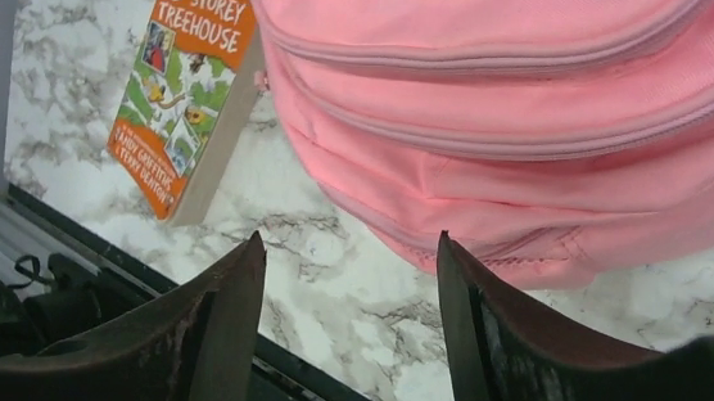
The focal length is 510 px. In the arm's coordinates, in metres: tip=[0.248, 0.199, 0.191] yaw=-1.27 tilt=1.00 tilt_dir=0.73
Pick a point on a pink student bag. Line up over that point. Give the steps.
Pink student bag: at (523, 62)
Spot straight below the gripper: (476, 222)
Error right in the picture ≈ 0.034 m
Error up in the picture ≈ 0.062 m
Picture right, in the arm's axes = (cos(yaw), sin(yaw)) = (cos(-1.27), sin(-1.27)) = (0.296, -0.955)
Picture up, in the arm's axes = (-sin(yaw), cos(yaw)) = (0.955, 0.296)
Move = error right · picture right + error up · picture up = 0.034 · (0.296, -0.955) + 0.062 · (0.955, 0.296) = (0.069, -0.014) m
Target = tip + move = (0.248, 0.199) + (0.069, -0.014) = (0.317, 0.185) m
Distance to move = √(0.069² + (-0.014)²) = 0.070 m
Lined up before moving (within 0.02 m)? 0.070 ≥ 0.02, so no
